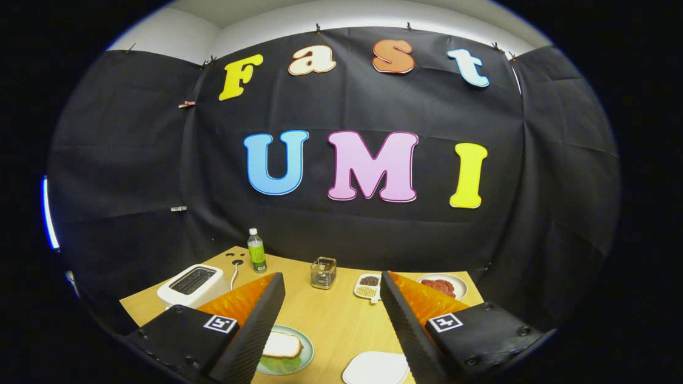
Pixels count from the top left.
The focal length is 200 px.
Input: What's the depth to the spot at pixel (327,306)? Use a full sentence.
Output: The distance between the lens and the spot at pixel (327,306) is 532 millimetres.
Input: Judging by depth only, is the wooden table located at (337,318) nearer to the viewer than the green-labelled bottle located at (256,252)? Yes or no?
Output: yes
Input: How far does the spot at pixel (370,121) lie from the point of view of this shot? Use a full sentence.
Output: The image puts the spot at pixel (370,121) at a depth of 758 millimetres.
